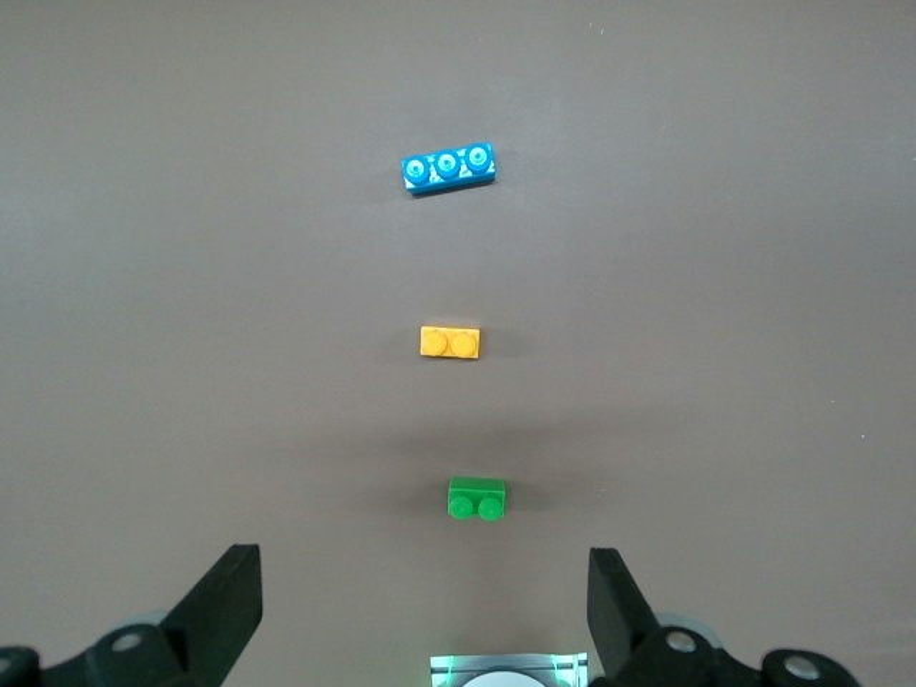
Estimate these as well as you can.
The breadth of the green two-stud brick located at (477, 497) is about 4.3 centimeters.
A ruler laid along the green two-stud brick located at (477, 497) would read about 6.4 centimeters.
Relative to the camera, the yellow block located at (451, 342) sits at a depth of 59.5 centimeters.
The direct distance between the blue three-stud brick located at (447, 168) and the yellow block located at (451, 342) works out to 18.0 centimeters.
